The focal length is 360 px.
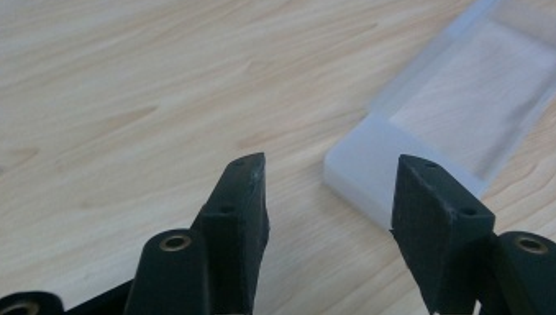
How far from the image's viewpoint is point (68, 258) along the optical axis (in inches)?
7.11

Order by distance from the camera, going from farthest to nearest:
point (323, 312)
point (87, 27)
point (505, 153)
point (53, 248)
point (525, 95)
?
point (87, 27), point (525, 95), point (505, 153), point (53, 248), point (323, 312)

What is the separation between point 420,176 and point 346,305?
0.324 ft

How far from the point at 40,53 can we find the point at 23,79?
0.027 meters

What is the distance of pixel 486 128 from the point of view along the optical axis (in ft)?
0.708

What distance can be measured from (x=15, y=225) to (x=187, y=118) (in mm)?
107

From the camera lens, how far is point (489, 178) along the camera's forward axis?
0.195 meters

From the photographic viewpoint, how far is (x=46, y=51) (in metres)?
0.270

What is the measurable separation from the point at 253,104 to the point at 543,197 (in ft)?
0.587

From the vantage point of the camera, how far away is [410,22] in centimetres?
27.8

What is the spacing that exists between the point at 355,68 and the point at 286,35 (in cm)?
6.0

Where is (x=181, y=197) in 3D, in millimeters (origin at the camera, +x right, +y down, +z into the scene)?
(-52, 22, 197)

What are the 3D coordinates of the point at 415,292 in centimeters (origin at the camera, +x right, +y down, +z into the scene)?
(6.6, 6.4, 16.3)

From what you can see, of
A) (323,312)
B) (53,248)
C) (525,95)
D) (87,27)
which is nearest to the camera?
(323,312)

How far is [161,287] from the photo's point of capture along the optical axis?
60 mm

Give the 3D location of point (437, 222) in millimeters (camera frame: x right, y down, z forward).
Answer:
(35, 14, 76)

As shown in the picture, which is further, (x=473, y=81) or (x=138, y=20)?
(x=138, y=20)

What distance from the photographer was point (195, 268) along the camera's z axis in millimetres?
64

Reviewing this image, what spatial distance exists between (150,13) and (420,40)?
212 mm

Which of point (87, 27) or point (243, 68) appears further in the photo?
point (87, 27)

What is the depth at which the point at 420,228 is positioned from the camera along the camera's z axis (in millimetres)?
85

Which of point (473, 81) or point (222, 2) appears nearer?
point (473, 81)

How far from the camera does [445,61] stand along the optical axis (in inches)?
9.82
